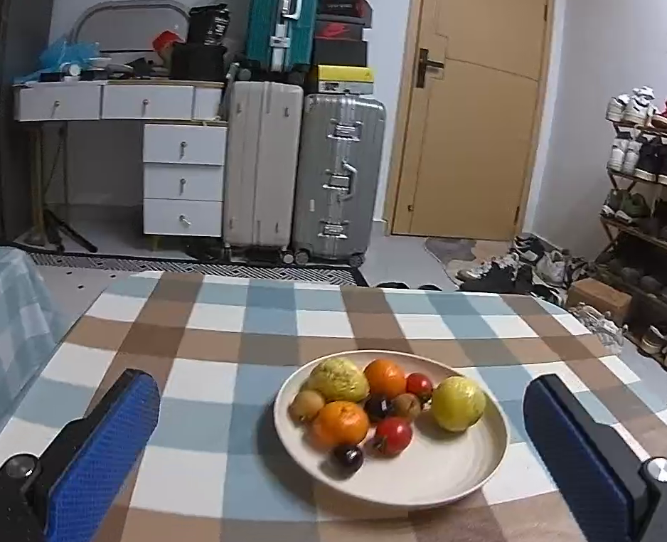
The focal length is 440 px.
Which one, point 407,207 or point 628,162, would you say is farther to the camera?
point 407,207

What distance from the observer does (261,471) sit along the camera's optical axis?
1.019 ft

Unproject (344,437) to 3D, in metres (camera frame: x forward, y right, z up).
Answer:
(0.327, 0.008, -0.130)

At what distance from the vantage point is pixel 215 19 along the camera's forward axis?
5.022ft

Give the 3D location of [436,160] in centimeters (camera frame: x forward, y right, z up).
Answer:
(243.4, 59.4, 63.7)

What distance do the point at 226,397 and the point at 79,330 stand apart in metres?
0.20

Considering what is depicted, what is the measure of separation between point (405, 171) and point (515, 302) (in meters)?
1.86

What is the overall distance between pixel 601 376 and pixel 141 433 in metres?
0.54

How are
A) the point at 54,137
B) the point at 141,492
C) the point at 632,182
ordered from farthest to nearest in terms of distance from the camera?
the point at 54,137 → the point at 632,182 → the point at 141,492

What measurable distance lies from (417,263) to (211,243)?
989 mm

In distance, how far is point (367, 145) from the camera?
179.0cm

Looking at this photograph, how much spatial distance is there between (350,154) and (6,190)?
62.10 inches

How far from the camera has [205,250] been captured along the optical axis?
1.89 metres

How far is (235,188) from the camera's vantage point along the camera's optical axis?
1776mm

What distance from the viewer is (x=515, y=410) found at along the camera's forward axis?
410 millimetres

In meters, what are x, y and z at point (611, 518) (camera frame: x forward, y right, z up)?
(0.061, 0.052, -0.048)

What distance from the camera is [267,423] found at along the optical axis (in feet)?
1.20

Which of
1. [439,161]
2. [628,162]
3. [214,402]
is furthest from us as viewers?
[439,161]

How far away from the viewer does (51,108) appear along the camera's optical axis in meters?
1.45

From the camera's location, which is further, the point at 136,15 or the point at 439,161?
the point at 439,161

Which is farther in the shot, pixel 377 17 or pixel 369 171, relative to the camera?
pixel 377 17

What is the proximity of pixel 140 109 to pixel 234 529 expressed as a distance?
1711mm

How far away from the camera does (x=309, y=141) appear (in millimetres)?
1762
